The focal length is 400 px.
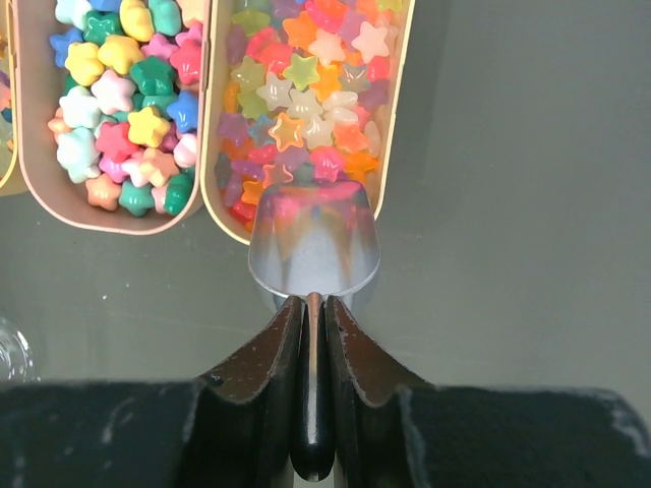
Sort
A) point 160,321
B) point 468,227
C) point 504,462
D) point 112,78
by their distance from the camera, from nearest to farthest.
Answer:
point 504,462, point 112,78, point 468,227, point 160,321

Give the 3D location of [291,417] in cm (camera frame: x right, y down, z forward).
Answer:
(-0.8, 3.9, 9.2)

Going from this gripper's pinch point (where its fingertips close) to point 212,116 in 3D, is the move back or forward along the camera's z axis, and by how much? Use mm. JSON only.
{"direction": "forward", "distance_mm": 66}

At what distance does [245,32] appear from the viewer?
0.739 feet

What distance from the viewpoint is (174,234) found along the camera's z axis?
27.1 centimetres

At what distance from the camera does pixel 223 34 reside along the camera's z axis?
21.3 cm

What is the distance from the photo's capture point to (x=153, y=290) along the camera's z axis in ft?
0.918

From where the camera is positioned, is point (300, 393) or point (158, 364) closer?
point (300, 393)

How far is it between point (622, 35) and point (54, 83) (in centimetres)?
33.8

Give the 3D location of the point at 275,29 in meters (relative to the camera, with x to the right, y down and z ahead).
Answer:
(-0.028, -0.123, 0.224)

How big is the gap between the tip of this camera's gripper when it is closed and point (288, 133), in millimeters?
123

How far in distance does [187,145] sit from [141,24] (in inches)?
2.84

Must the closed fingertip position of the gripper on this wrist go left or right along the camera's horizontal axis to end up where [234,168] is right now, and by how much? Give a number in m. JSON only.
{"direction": "left", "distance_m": 0.050}

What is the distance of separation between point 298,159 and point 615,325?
0.250m

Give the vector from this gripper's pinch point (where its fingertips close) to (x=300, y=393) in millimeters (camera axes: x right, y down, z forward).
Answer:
(-2, 15, -53)

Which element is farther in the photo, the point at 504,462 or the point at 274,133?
the point at 274,133

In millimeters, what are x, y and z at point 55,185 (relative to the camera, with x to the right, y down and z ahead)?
(-161, -37, 236)

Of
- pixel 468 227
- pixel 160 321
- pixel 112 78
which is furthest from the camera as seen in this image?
pixel 160 321

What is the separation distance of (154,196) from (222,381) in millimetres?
204

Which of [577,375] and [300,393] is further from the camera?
[577,375]

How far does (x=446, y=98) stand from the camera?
0.248 metres

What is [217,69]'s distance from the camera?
21.1 centimetres

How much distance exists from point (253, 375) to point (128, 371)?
0.866 ft

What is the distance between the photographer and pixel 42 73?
0.222 meters

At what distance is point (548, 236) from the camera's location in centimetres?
26.6

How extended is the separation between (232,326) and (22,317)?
0.154 metres

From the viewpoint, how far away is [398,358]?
11.32 inches
